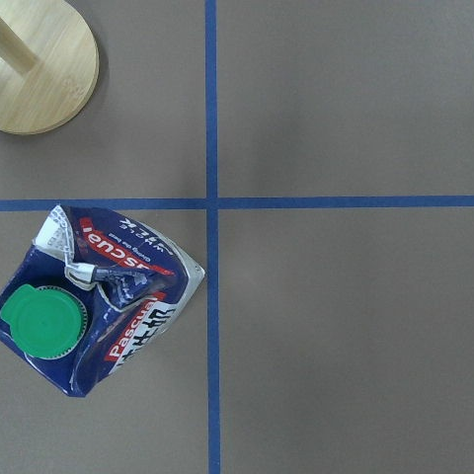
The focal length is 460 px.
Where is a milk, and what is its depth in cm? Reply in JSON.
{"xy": [92, 297], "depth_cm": 22.1}
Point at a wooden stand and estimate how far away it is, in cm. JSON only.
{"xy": [23, 64], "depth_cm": 39.0}
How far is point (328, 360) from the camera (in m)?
0.405
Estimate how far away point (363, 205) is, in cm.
41.2
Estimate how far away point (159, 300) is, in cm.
26.5
